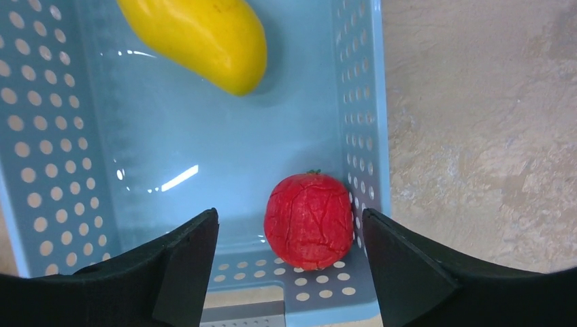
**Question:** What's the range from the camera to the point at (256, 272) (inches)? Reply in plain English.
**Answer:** Depth: 8.5 inches.

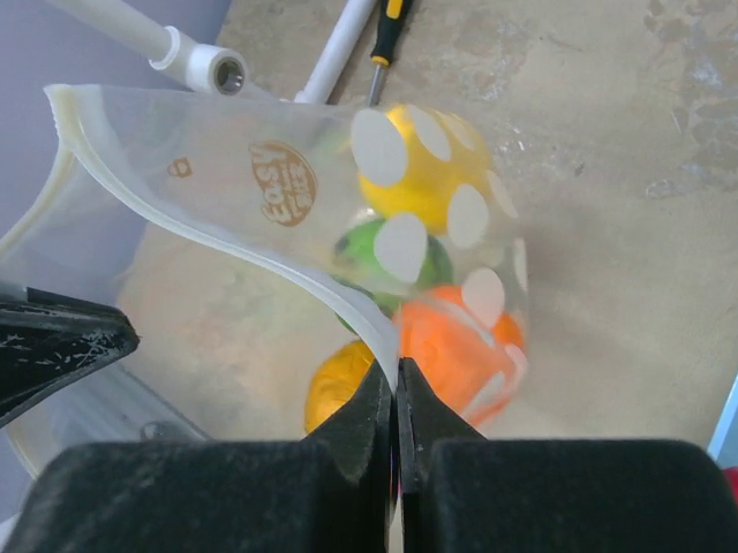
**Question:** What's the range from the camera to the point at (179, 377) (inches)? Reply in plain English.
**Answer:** Depth: 22.7 inches.

